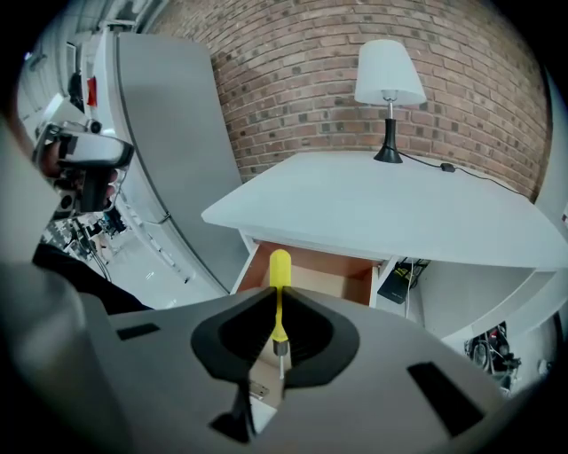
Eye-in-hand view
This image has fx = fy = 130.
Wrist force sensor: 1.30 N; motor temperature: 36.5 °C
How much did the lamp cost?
Can't tell from the photo
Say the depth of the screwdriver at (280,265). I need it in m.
0.118 m
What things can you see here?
A screwdriver, gripper, desk, lamp, drawer and wall
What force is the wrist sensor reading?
1.30 N
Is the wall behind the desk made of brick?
Yes, the wall behind the desk has a brick pattern.
